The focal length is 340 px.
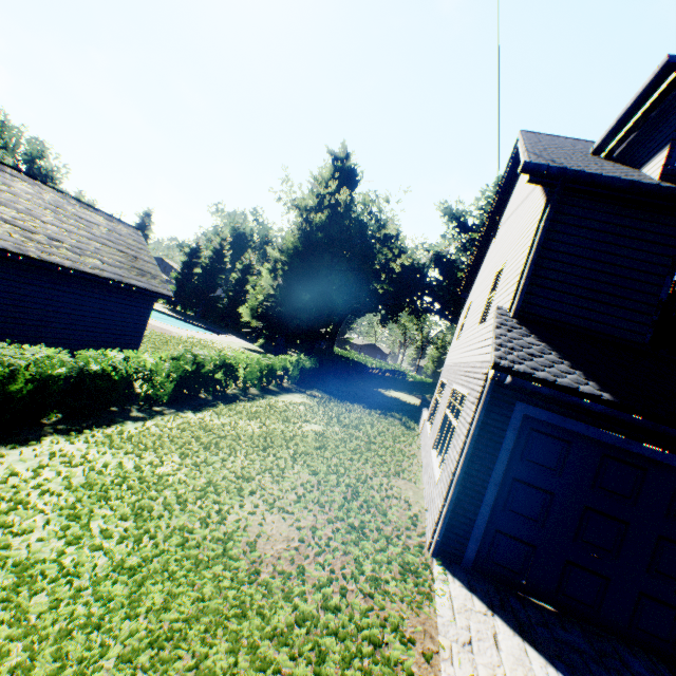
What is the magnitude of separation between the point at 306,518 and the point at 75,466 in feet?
14.0

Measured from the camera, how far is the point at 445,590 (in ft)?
16.3

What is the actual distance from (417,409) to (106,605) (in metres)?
23.2

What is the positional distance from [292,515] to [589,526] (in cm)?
495

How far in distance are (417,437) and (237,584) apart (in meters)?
11.5

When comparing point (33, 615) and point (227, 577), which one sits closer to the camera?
point (33, 615)

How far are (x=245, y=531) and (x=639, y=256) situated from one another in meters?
7.78

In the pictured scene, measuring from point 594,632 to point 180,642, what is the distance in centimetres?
605

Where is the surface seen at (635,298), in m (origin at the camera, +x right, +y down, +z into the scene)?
(4.88, -0.65, 5.55)

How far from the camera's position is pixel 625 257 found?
562cm

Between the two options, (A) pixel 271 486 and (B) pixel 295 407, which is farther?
(B) pixel 295 407

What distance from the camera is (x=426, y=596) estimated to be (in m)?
4.78

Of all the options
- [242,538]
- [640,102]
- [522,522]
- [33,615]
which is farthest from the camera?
[640,102]

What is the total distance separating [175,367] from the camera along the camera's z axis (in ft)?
37.1

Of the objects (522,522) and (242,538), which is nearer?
(242,538)

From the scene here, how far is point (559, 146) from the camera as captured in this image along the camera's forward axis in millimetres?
8594

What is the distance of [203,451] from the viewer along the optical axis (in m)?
7.88

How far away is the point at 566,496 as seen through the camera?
5594mm

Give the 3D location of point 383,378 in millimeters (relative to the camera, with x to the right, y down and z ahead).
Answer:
(7005, 6200, 51531)

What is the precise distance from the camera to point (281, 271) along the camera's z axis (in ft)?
131

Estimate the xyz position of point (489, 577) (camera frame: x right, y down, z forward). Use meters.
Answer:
(2.58, 4.07, 5.75)

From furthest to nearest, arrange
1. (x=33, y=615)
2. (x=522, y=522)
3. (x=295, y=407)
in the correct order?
1. (x=295, y=407)
2. (x=522, y=522)
3. (x=33, y=615)

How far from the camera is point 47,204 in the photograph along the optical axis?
10.7 m
